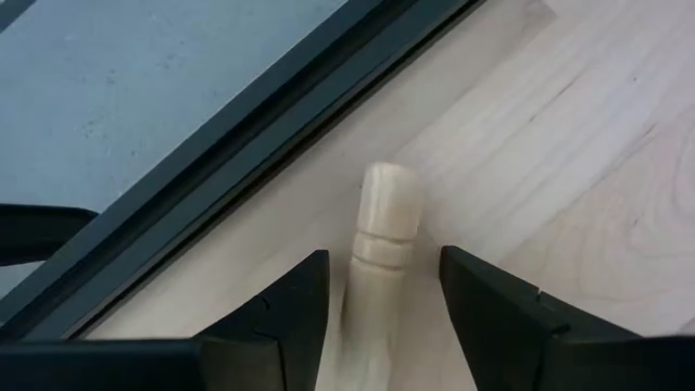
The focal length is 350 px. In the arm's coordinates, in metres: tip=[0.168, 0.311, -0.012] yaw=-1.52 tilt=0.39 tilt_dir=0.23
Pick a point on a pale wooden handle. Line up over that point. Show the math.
Pale wooden handle: pixel (392, 190)
Spot straight below the gripper: (382, 260)
Offset right in the picture ~ 0.002 m
Offset up in the picture ~ 0.021 m
Picture right, in the arm's axes = (cos(yaw), sin(yaw)) = (cos(-1.52), sin(-1.52)) = (0.051, -0.999)
Picture up, in the arm's axes = (-sin(yaw), cos(yaw)) = (0.999, 0.051)
Move = offset right * picture right + offset up * picture up = 0.002 * (0.051, -0.999) + 0.021 * (0.999, 0.051) = (0.021, -0.001) m
Goal = tip + move = (0.168, 0.311) + (0.021, -0.001) = (0.189, 0.310) m
Distance to move = sqrt(0.021**2 + (-0.001)**2) = 0.021 m
Already lined up (within 0.02 m)? 0.021 >= 0.02, so no
